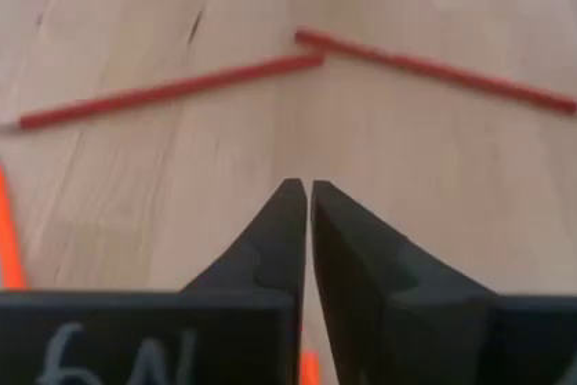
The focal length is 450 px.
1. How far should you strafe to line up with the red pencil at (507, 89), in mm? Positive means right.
125
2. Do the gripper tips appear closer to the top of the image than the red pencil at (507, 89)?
no
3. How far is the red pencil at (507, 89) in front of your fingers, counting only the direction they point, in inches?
5.8
